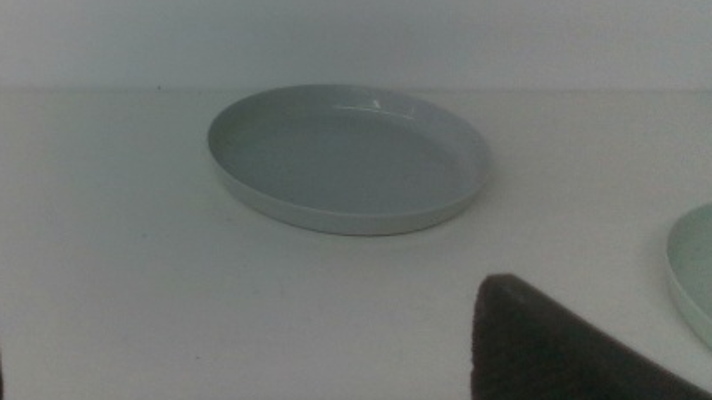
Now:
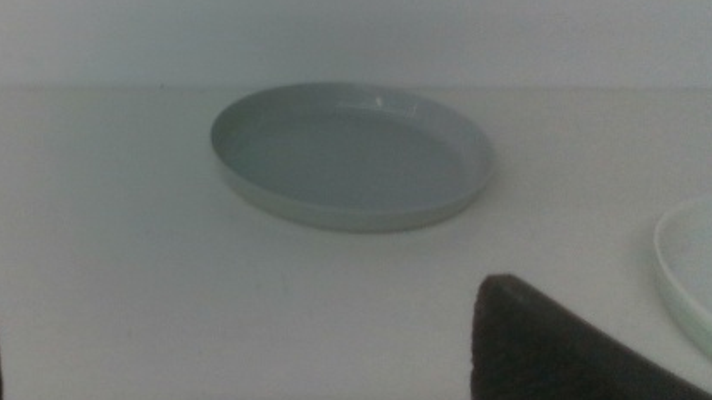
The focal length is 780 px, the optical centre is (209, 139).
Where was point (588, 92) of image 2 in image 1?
[585, 94]
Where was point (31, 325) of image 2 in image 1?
[29, 327]
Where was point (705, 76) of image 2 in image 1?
[702, 78]
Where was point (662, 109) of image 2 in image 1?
[660, 111]
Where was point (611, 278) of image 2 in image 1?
[610, 279]
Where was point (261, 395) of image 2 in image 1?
[260, 398]
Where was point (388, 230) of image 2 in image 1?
[387, 231]
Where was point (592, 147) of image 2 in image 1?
[589, 149]
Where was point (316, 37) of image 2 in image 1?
[314, 39]
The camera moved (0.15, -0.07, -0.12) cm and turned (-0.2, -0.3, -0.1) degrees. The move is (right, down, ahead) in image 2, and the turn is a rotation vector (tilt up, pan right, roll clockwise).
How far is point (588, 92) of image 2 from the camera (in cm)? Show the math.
Same point in image 1: (585, 94)
Lens distortion: small
Corrected for the turn = (585, 94) rotated by (0.2, 0.3, 0.1) degrees = (590, 92)
Parallax in x = 590 - 588 = 2 px, too small to triangulate
Depth by eye ≈ 64.5 cm
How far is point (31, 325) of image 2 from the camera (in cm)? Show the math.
Same point in image 1: (29, 327)
Lens distortion: small
Corrected for the turn = (29, 327) rotated by (0.2, 0.3, 0.1) degrees = (33, 324)
Parallax in x = 33 - 31 = 2 px, too small to triangulate
Depth by eye ≈ 38.3 cm
